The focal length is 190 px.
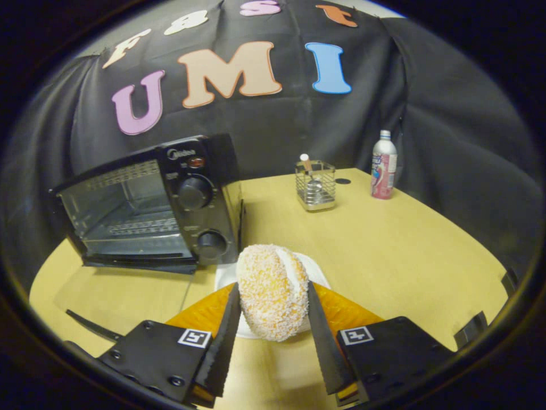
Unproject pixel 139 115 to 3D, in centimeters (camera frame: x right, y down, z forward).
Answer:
(-53.3, -42.0, 51.4)

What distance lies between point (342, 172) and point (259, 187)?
345 millimetres

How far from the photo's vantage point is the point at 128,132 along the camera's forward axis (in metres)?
0.54

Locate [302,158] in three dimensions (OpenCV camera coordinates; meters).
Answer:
(0.053, -0.099, 0.328)

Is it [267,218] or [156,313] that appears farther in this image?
[267,218]

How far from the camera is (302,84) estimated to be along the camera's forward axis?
1.778 ft

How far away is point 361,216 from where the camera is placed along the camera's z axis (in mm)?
366

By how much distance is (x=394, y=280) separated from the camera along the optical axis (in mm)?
193

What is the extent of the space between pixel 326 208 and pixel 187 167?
0.32 m

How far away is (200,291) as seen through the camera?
8.21 inches

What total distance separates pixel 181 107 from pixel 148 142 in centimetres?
20.2

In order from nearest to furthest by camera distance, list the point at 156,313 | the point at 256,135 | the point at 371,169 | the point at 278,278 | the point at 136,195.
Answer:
the point at 278,278
the point at 156,313
the point at 136,195
the point at 256,135
the point at 371,169

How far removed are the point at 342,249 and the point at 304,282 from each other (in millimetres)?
179

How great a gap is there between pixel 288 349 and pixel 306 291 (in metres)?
0.09

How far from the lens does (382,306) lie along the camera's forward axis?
0.16 m

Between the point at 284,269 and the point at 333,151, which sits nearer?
the point at 284,269

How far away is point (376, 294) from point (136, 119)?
3.030 ft

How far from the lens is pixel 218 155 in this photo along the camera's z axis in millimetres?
199

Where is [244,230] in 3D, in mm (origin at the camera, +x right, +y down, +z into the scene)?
(-55, 56, 357)

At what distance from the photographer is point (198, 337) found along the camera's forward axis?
57 mm

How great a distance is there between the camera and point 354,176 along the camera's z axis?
63.4 centimetres

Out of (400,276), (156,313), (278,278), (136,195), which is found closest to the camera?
(278,278)

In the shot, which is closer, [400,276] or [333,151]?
[400,276]
